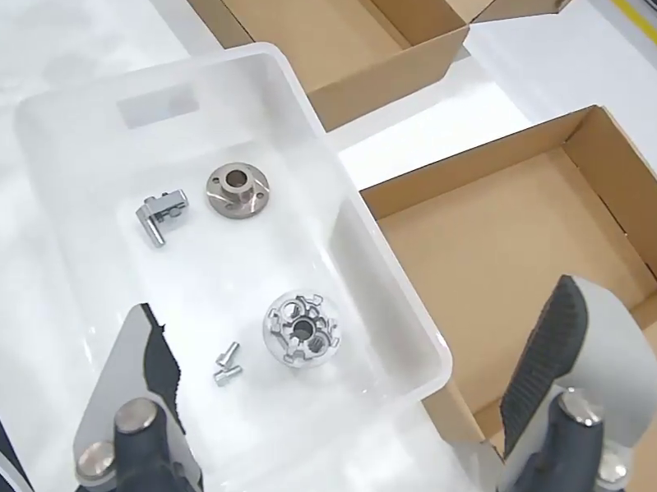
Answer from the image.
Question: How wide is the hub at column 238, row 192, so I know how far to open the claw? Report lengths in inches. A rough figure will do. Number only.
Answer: 2

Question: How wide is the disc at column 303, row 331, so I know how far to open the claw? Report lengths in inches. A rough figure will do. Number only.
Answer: 2

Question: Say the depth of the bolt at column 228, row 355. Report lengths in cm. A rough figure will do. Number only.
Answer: 32

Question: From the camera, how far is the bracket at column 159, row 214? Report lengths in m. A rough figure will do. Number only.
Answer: 0.34

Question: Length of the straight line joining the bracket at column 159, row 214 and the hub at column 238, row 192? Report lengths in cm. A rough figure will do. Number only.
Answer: 7

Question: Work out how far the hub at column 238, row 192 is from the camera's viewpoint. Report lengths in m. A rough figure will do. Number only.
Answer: 0.35

